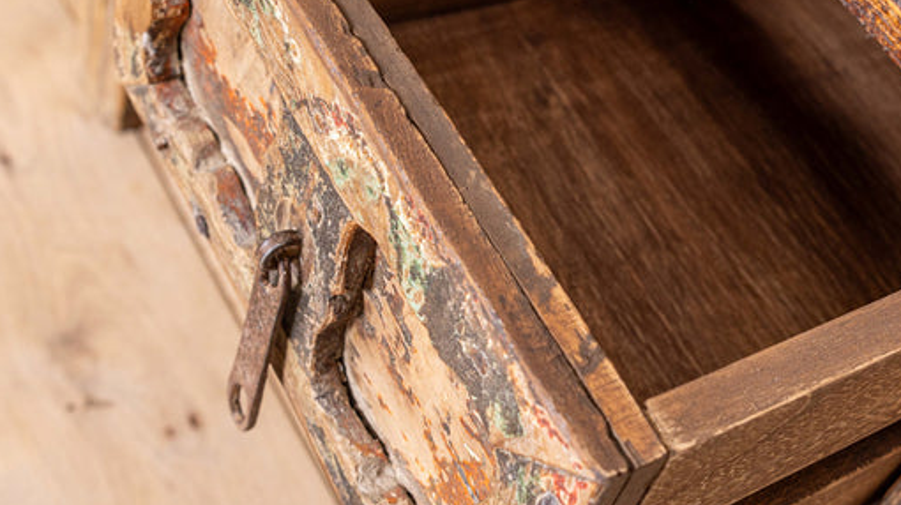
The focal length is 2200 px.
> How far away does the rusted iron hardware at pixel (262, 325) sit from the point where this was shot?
~0.604 m.
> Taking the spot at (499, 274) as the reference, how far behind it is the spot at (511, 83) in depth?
~0.220 m.
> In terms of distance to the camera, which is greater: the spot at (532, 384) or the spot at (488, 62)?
The spot at (488, 62).
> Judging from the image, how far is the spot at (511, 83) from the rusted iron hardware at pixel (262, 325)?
~0.158 m.
